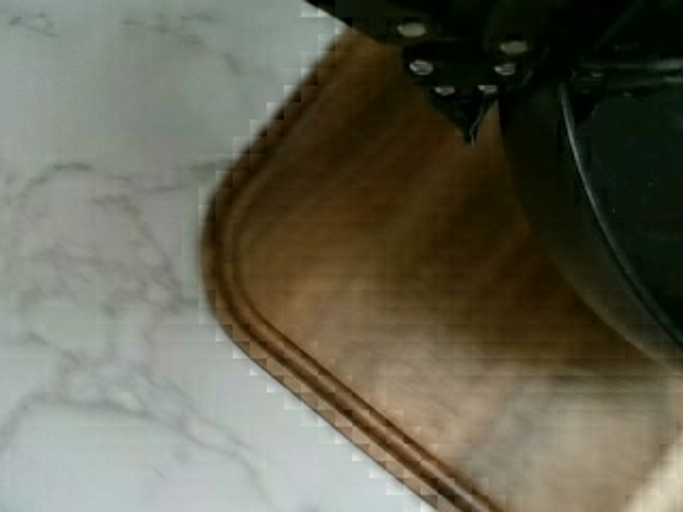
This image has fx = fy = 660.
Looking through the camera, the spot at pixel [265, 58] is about 299 mm away.
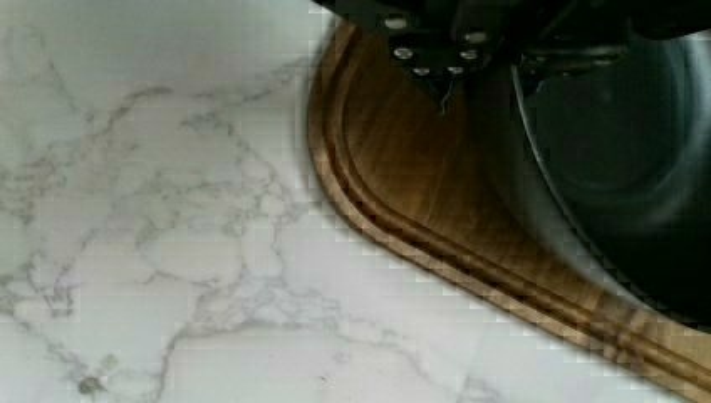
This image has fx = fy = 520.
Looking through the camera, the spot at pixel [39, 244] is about 213 mm away.
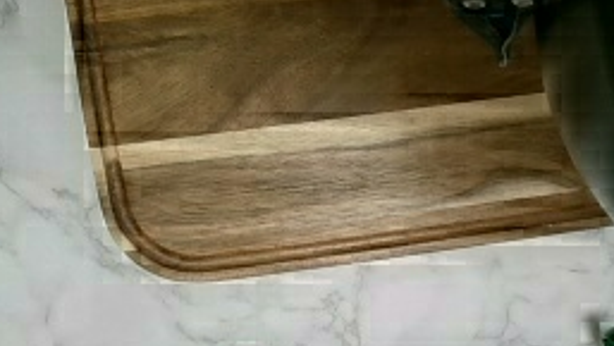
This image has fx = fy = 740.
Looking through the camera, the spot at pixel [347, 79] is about 451 mm away.
